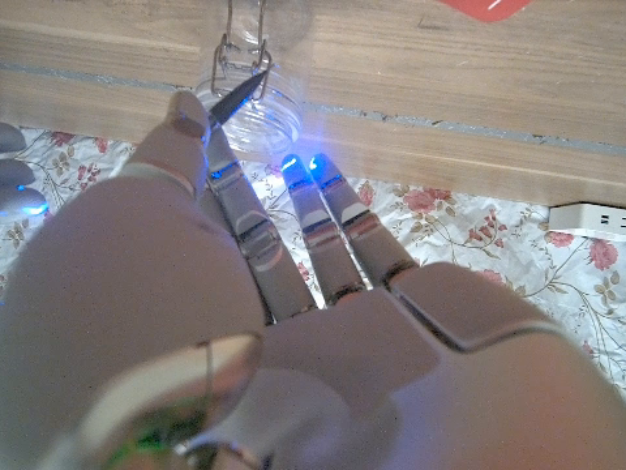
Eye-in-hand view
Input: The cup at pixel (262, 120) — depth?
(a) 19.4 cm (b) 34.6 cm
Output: (a) 19.4 cm
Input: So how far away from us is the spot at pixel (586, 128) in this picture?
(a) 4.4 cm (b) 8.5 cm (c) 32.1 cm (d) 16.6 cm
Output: (c) 32.1 cm
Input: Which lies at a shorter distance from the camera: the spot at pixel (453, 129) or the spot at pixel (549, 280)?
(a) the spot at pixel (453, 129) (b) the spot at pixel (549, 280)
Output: (a) the spot at pixel (453, 129)
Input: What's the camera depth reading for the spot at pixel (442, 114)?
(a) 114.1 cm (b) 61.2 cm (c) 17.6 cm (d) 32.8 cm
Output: (d) 32.8 cm
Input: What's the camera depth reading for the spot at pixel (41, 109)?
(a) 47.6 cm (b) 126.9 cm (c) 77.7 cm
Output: (a) 47.6 cm
